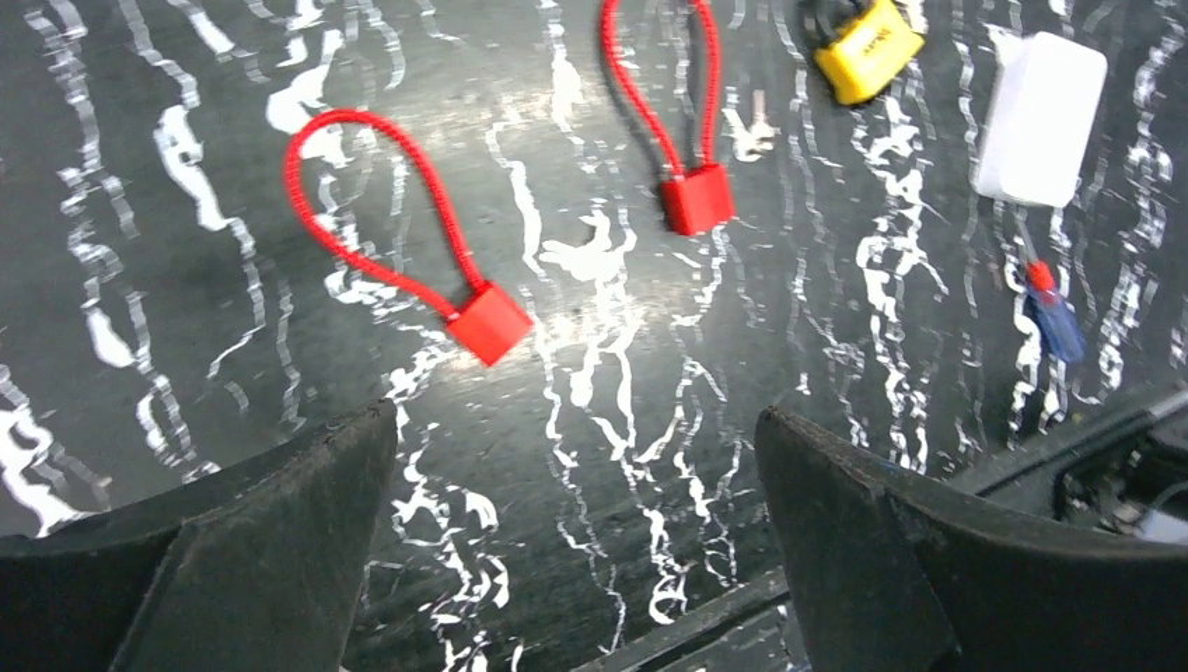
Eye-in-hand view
Prompt: Which side of centre, right or left, is the only one the yellow padlock at x=867, y=49 is present in?
Response: Right.

Prompt: If the camera were pointing due north, would the screwdriver at x=1062, y=335 be west or east of the red block at x=699, y=202?
Response: East.

Prompt: With pixel x increasing to the right, is the yellow padlock at x=867, y=49's x-coordinate minus the image centre's x negative or positive?
Response: Positive.

Prompt: Suppose the robot's fingers can barely span the red block at x=699, y=202. Would they span the white box at x=1050, y=84?
Response: No.

